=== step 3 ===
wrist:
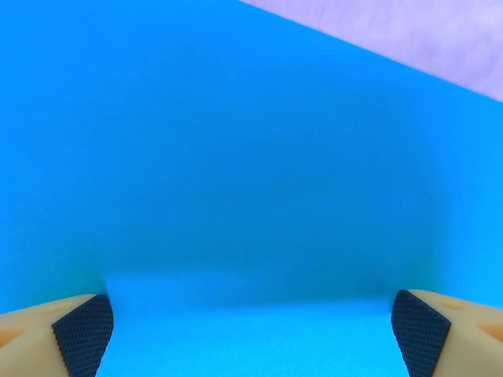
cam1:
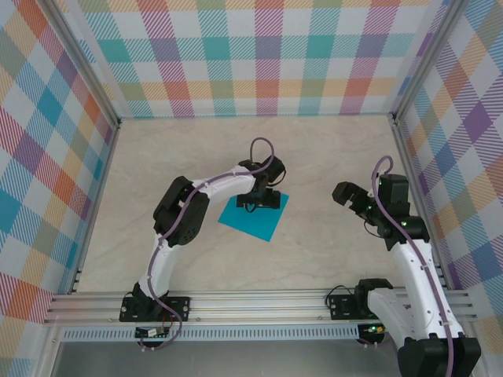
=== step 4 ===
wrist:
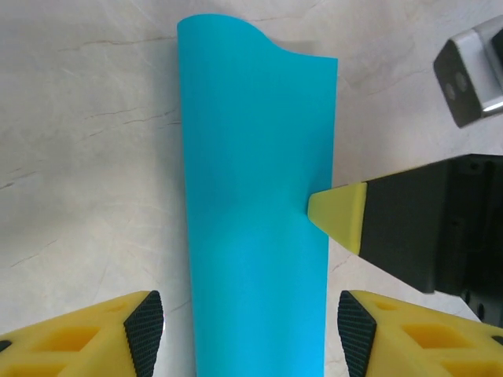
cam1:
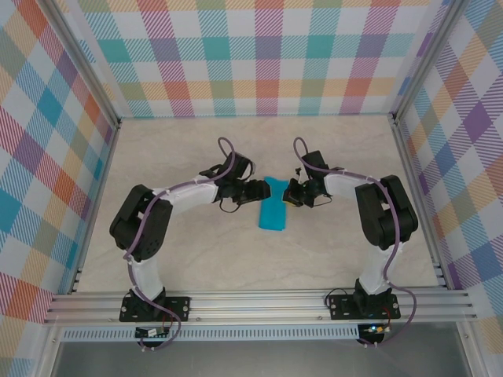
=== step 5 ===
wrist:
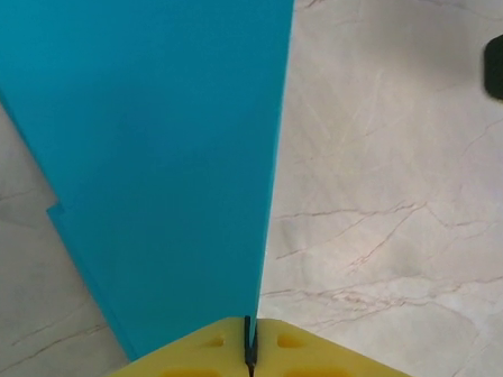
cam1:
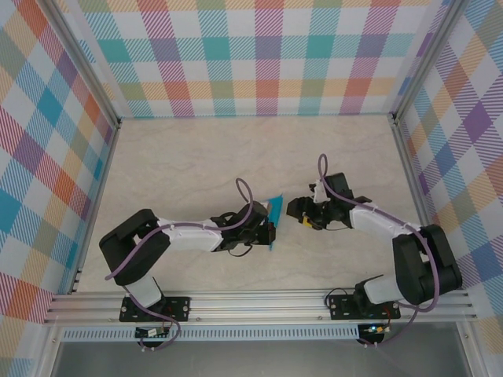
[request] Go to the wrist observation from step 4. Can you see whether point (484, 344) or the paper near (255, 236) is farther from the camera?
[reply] The paper near (255, 236)
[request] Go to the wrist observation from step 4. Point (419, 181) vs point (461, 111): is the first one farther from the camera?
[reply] No
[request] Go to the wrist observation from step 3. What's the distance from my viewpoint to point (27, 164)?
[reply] 3.1 inches
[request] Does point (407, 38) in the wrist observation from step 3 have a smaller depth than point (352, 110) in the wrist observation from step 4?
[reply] Yes
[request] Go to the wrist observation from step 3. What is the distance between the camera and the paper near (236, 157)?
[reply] 3.1 inches
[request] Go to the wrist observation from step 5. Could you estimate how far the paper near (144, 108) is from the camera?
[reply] 4.3 inches
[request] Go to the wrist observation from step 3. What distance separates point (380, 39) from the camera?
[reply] 2.9 inches
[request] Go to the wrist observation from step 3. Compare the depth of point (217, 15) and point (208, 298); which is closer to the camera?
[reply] Point (217, 15)
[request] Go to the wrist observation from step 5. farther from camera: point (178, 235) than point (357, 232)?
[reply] No
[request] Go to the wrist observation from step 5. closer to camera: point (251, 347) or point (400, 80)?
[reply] Point (251, 347)
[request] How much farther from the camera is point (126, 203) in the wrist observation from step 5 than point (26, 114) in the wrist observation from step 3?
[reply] 1.3 inches
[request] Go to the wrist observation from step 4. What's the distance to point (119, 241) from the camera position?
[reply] 5.1 inches
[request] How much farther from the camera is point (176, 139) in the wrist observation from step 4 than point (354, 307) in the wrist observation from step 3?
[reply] 1.9 inches
